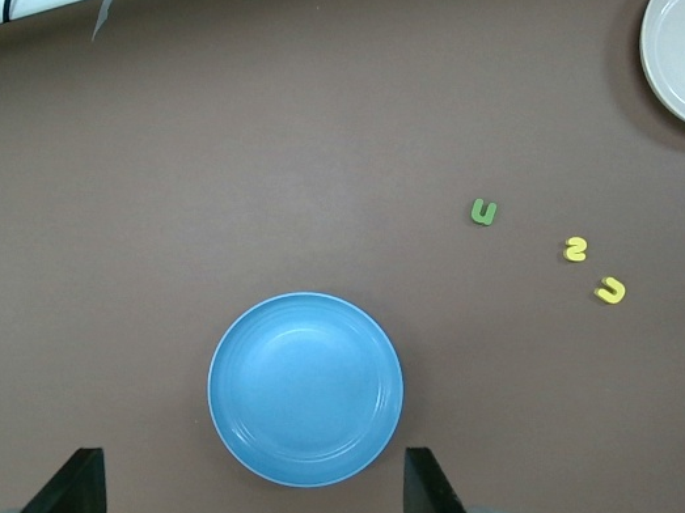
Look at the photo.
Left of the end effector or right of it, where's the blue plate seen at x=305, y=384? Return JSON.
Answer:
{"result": "right"}
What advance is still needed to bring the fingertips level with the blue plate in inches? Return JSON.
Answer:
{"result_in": 14.2}
